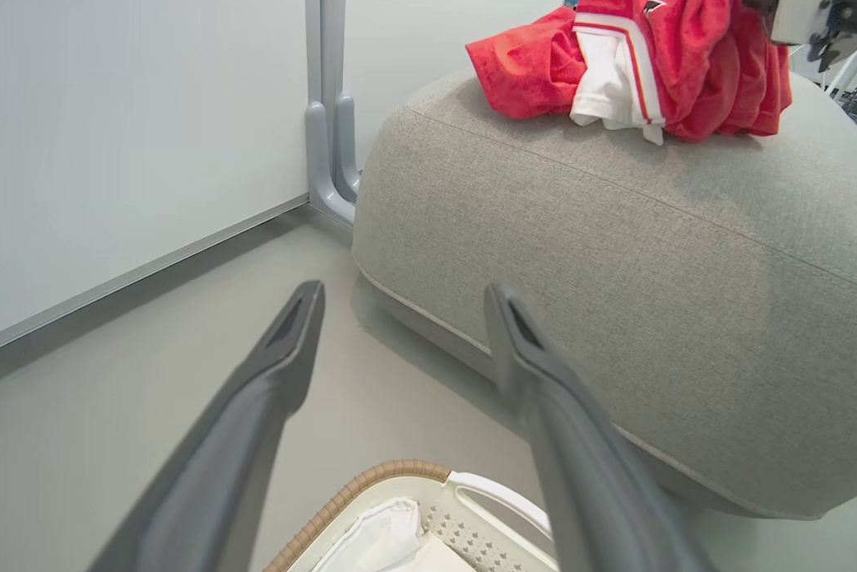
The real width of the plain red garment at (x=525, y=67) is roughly 8.6 cm.
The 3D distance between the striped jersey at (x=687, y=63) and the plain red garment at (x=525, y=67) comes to 11.6 cm.
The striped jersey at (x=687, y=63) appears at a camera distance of 28.5 cm.
